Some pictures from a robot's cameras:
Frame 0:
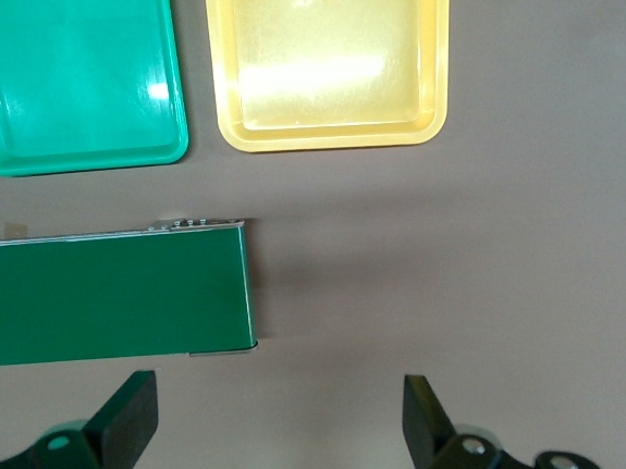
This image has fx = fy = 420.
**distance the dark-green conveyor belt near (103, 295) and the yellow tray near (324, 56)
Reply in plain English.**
I get 15.0 inches.

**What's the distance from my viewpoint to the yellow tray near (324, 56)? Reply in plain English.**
Somewhere near 19.4 inches.

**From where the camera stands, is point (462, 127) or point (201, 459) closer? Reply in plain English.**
Point (462, 127) is in front.

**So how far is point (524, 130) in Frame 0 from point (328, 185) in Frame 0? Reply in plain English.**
Just about 9.9 inches.

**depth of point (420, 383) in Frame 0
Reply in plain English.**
Its depth is about 5.3 inches.

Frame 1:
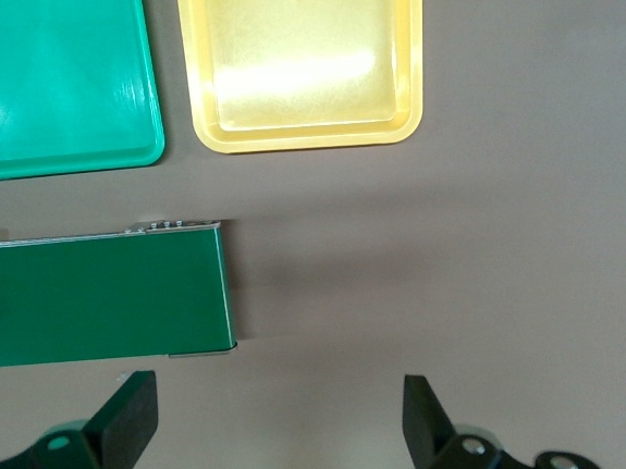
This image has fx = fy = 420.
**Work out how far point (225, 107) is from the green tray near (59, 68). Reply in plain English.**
The distance is about 7.9 inches.

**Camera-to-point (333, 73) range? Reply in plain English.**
Estimated at 19.6 inches.

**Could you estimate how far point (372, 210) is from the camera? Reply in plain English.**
It's 21.2 inches away.

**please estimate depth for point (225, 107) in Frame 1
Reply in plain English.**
19.9 inches or so.

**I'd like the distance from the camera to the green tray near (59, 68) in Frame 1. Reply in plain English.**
Close to 19.4 inches.

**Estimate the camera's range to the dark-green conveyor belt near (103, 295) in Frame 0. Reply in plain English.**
Somewhere near 19.2 inches.

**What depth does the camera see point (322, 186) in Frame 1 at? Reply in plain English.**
I'd estimate 20.9 inches.

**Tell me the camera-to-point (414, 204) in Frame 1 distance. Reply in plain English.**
Approximately 21.1 inches.

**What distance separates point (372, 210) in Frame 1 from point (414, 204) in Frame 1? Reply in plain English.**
They're about 2.1 inches apart.

